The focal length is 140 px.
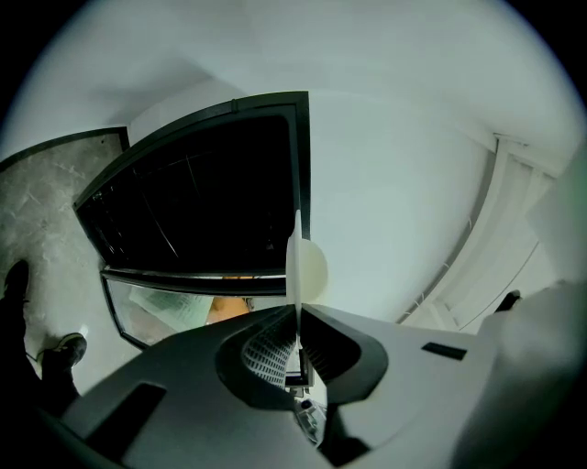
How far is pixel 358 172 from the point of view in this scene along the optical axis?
27.29 inches

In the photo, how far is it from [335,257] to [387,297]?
0.99 metres

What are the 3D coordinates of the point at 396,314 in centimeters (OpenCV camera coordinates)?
(151.5, 118.3, 163.4)

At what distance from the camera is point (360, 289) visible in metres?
1.24

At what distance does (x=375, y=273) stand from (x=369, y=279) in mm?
90

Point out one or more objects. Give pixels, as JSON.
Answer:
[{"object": "plate", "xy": [302, 261]}]

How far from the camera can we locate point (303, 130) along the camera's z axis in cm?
18.3

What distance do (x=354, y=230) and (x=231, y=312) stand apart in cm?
88.5

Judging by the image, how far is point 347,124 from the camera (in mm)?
554

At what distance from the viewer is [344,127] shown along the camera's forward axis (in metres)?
0.57

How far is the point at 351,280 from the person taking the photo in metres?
1.15

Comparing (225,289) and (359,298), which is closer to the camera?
(225,289)

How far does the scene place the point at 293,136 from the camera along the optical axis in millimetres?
189

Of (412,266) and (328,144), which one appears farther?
(412,266)

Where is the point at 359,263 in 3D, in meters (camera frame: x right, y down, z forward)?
(0.511, 0.222, 1.045)

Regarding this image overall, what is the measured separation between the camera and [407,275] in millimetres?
1157

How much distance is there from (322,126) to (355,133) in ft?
0.57

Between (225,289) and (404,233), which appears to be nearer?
(225,289)
